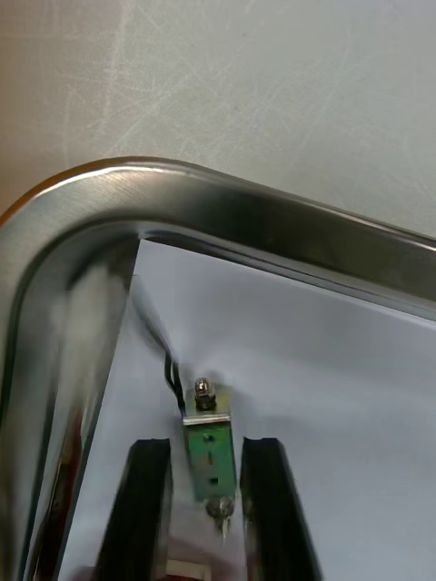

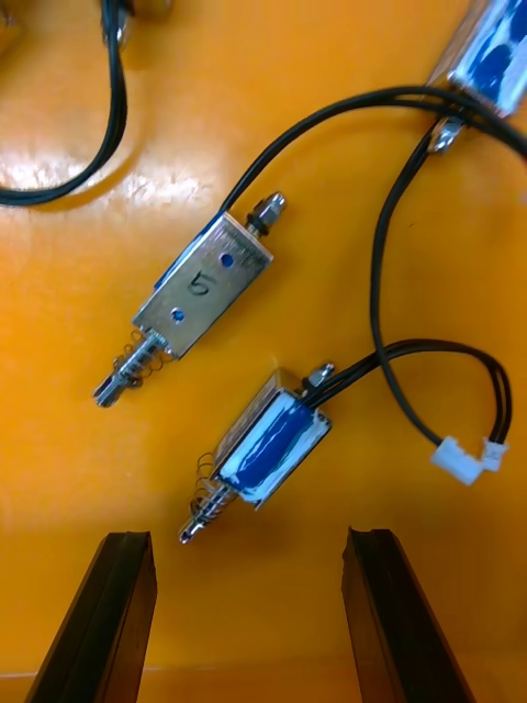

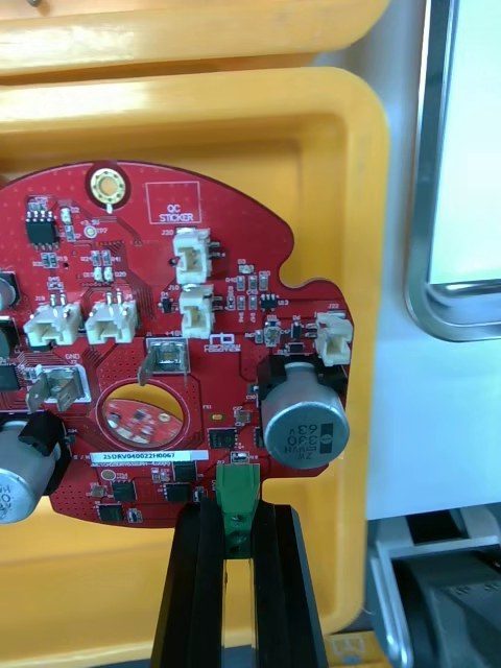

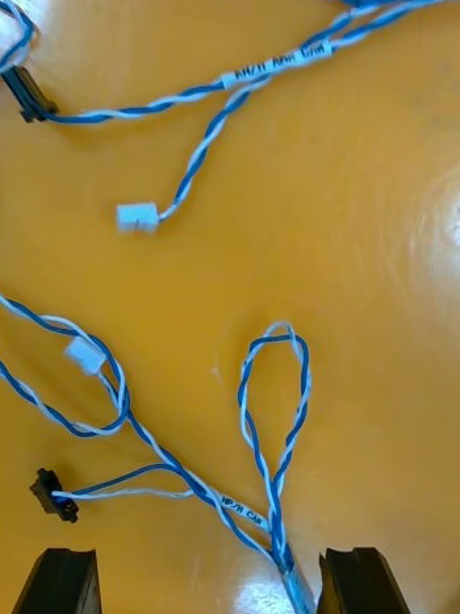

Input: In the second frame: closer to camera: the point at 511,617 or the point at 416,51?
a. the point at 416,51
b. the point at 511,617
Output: a
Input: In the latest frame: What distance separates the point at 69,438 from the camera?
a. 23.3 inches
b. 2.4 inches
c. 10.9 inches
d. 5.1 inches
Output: d
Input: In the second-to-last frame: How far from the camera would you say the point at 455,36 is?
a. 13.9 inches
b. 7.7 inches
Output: b
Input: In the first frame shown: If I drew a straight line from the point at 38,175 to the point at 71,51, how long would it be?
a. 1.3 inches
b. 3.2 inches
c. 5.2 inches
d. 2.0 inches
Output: a
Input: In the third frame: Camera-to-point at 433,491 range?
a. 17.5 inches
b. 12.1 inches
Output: b
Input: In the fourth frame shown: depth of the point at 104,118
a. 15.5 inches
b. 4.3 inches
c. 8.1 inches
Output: b
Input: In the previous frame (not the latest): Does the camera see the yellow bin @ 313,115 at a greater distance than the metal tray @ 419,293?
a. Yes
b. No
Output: b
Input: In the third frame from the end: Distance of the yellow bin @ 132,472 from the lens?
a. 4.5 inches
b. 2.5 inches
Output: a
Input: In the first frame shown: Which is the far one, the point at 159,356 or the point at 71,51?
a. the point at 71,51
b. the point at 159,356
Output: b
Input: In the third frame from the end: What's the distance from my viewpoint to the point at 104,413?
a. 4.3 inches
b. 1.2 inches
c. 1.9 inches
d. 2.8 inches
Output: a
